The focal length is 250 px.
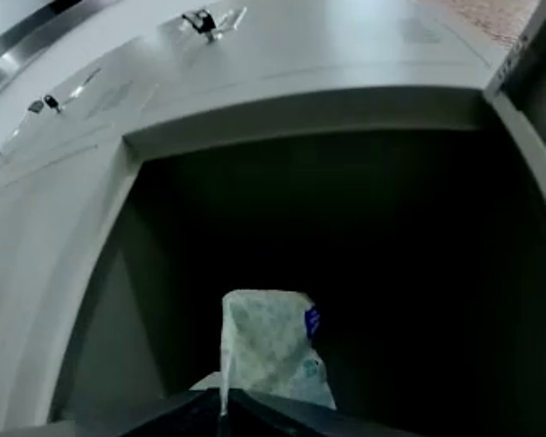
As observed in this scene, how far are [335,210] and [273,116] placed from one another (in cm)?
9.6

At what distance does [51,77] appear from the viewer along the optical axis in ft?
1.969

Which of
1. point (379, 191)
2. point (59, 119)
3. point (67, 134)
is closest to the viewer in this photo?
point (379, 191)

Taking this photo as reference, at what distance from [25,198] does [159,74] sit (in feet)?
0.618

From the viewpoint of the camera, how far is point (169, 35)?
35.6cm

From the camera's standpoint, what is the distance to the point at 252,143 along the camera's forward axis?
17.6 cm

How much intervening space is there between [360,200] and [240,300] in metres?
0.131

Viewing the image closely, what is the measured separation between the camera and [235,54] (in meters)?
0.215

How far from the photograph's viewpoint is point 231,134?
0.166m

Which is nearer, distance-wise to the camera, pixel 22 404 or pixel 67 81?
pixel 22 404

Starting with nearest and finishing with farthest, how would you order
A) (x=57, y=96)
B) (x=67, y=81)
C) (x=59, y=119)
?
(x=59, y=119)
(x=57, y=96)
(x=67, y=81)

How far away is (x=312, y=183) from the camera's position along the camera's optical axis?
0.194 meters

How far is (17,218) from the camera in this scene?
0.169 m

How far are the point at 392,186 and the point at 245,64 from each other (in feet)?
0.480

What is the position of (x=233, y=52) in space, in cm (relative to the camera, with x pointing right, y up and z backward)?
(-3.2, 15.4, -21.8)

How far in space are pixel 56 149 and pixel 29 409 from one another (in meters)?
0.263

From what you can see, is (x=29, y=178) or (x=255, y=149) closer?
(x=255, y=149)

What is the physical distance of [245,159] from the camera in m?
0.187

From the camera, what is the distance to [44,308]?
10.3 cm

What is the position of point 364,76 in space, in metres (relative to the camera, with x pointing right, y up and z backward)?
(0.055, 0.085, -0.144)

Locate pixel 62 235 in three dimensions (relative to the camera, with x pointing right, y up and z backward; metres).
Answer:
(-0.133, -0.005, -0.129)

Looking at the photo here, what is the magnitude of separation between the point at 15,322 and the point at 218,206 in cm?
18.2
